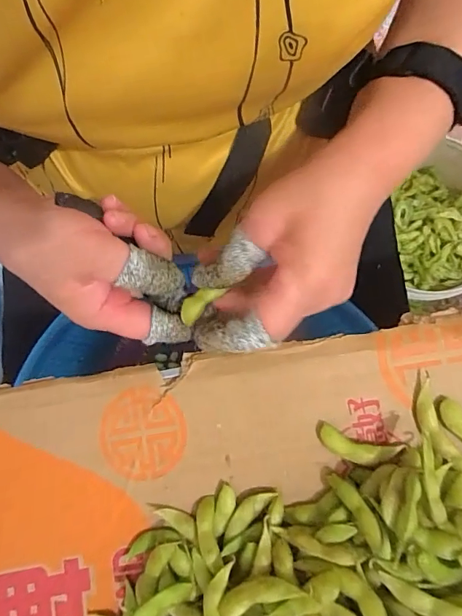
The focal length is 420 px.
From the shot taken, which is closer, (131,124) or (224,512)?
(131,124)

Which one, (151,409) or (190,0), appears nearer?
(190,0)

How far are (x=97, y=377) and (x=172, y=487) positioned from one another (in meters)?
0.083

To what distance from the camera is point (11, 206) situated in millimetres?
241

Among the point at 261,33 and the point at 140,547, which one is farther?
the point at 140,547

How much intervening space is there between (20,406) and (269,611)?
0.185 metres

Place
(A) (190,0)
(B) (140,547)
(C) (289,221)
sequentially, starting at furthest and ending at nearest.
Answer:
(B) (140,547)
(C) (289,221)
(A) (190,0)

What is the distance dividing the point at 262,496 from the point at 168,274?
146 millimetres

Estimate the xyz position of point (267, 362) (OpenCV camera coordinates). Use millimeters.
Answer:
(22, 33, 286)

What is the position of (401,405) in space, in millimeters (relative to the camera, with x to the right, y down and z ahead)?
(104, 58, 286)

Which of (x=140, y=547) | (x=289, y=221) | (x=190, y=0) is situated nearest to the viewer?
(x=190, y=0)

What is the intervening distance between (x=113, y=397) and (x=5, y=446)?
7.5 centimetres

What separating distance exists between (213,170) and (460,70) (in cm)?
15.8

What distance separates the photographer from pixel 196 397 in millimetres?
282

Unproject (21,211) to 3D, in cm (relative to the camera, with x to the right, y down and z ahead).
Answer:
(-12.9, -6.0, 24.1)

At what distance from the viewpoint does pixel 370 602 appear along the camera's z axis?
0.789 feet

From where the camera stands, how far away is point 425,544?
24.5 centimetres

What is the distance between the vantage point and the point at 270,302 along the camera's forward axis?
227 mm

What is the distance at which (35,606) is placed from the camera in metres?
0.270

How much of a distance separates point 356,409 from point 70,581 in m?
0.205

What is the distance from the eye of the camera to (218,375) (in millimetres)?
285

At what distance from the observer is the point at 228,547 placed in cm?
26.5

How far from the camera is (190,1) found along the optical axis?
6.51 inches
